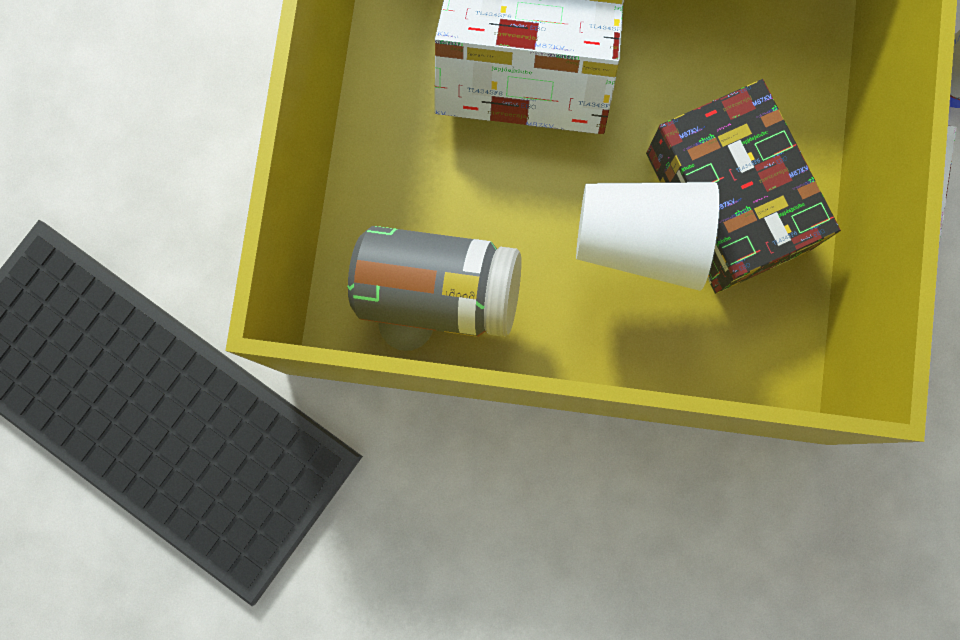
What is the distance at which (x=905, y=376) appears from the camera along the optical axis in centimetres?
59.0

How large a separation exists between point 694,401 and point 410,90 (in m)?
0.347

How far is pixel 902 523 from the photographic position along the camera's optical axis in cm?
73.4

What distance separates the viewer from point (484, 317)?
0.665 metres

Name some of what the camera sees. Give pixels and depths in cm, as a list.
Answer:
- keyboard [159,416]: 73.7 cm
- cup [651,229]: 63.9 cm

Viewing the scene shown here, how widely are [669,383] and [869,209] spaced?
0.600ft

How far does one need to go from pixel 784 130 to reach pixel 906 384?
205 mm

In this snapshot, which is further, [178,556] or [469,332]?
[178,556]

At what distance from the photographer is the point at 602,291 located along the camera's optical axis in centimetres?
75.7

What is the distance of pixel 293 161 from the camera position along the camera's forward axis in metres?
0.658

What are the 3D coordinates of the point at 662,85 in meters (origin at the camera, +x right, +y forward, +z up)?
(0.139, 0.777, 0.179)

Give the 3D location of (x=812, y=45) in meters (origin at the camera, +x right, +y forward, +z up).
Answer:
(0.254, 0.779, 0.210)

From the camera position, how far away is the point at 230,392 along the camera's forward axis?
2.432 ft

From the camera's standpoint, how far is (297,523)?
72.8 cm

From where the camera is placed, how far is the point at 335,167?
0.773 m

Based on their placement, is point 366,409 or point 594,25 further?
point 366,409

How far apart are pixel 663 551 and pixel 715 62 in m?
0.369

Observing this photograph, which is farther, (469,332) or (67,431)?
(67,431)
